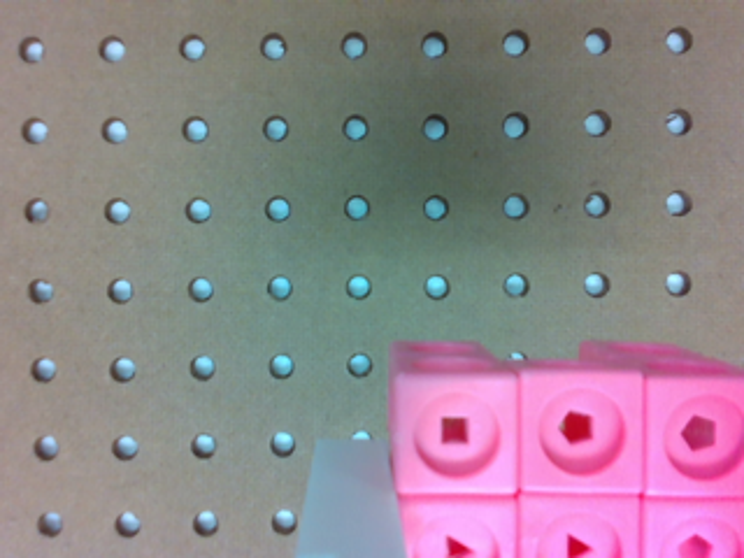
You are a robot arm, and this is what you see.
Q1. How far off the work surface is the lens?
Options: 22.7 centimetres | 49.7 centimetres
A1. 22.7 centimetres

